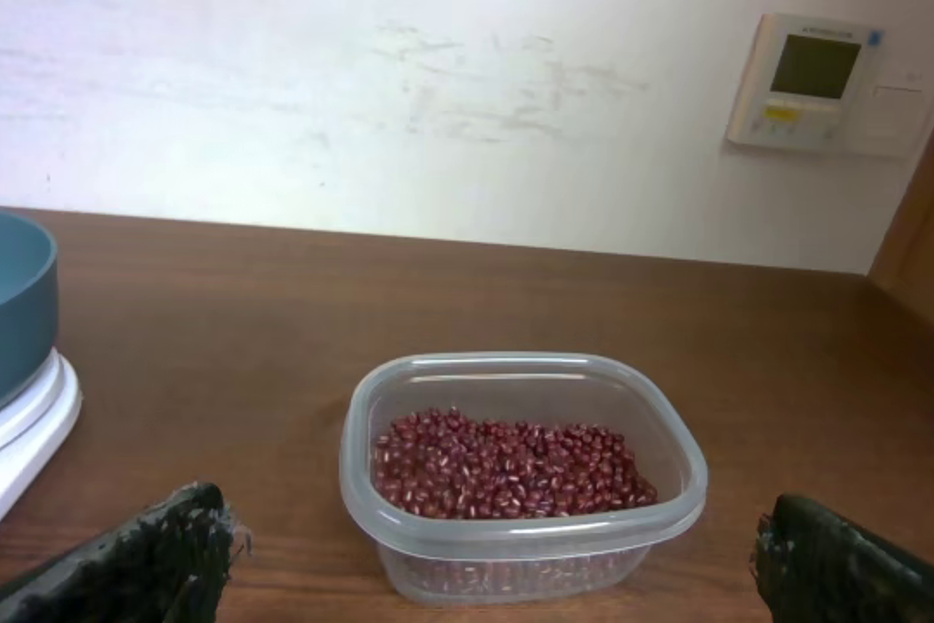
Q1. The bowl at pixel (6, 250) — how far ahead of the fingertips along the approach axis?
Options: 197.6 cm | 46.9 cm | 22.8 cm | 96.3 cm
A1. 22.8 cm

Q2. Along the tool's pointing axis, how far past the tip is the scale at pixel (6, 449)?
Options: 3.3 cm | 14.5 cm | 6.9 cm | 30.3 cm
A2. 14.5 cm

Q3. Sideways, where's the scale at pixel (6, 449) compared to the fingertips?
Options: left: 24.3 cm | right: 24.3 cm
A3. left: 24.3 cm

Q4. Determine whether the bowl at pixel (6, 250) is positioned to the right of the gripper in the frame.
Options: No | Yes
A4. No

